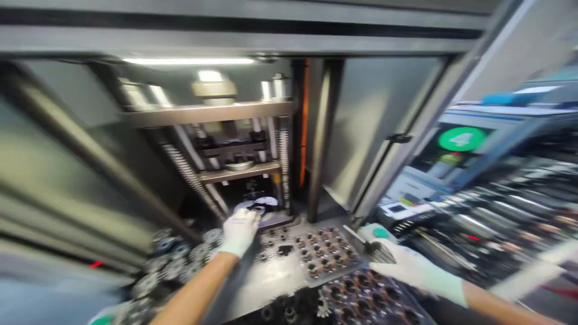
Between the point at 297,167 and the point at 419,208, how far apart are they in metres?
0.512

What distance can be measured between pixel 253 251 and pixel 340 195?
459mm

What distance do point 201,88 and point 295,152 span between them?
334 mm

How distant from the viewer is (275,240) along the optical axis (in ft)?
1.622

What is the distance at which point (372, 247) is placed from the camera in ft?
1.128

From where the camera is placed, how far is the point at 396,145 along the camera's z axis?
11.13 inches

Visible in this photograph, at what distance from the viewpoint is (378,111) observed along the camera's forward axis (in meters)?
0.360

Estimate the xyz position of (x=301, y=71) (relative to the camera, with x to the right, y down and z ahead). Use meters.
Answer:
(0.039, -0.287, 0.336)

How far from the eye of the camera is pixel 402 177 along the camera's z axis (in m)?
1.006

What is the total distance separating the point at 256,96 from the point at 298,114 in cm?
15.4

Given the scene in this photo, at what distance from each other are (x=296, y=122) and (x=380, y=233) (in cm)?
51.9

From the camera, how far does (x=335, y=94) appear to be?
0.251 metres

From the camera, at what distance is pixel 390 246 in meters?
0.328

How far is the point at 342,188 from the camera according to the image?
618 mm

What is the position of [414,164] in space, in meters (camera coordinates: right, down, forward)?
(0.833, 0.018, 0.910)

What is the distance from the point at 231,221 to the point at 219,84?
412mm

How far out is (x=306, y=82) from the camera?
0.356m

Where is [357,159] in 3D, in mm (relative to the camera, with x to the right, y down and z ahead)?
(248, -12, 483)
